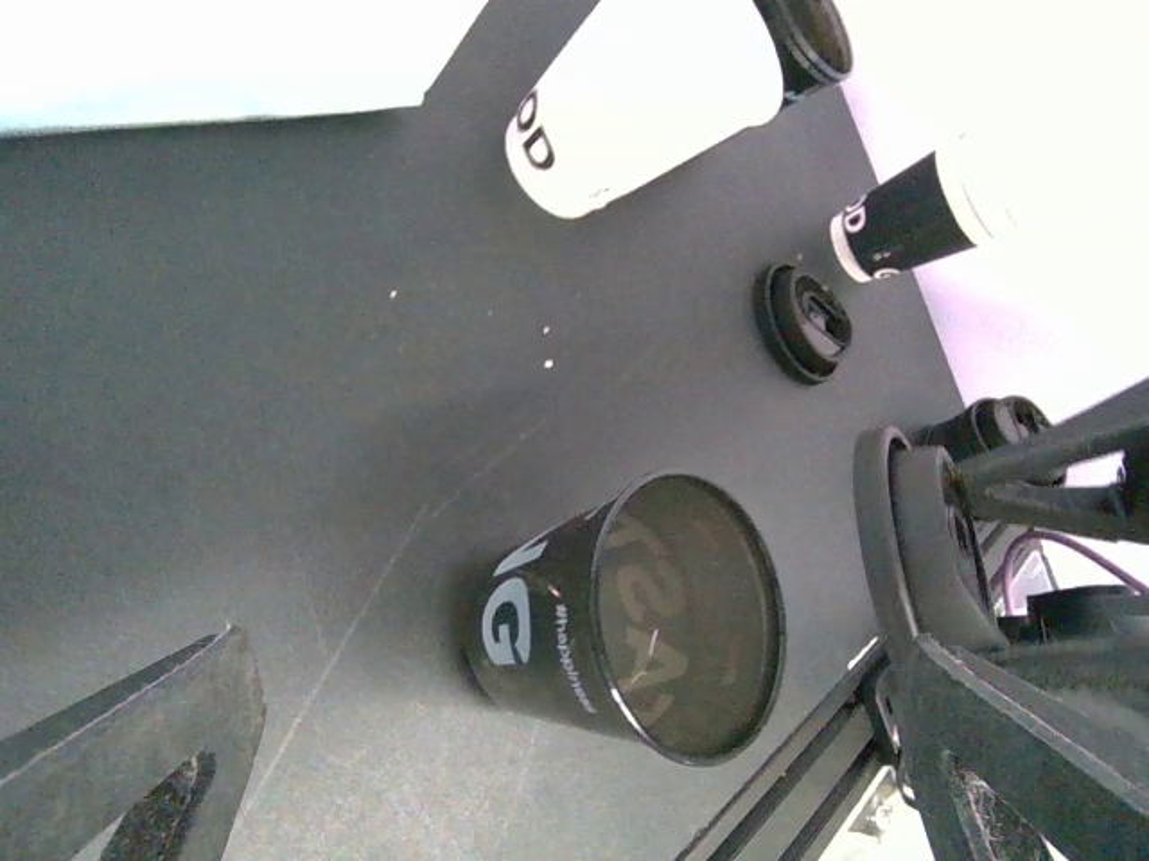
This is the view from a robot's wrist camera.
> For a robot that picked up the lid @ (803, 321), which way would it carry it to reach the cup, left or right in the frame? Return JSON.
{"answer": "left"}
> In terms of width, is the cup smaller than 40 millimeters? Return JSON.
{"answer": false}
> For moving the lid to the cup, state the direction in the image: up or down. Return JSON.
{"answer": "down"}
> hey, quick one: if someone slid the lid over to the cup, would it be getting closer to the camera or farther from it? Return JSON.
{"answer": "closer"}
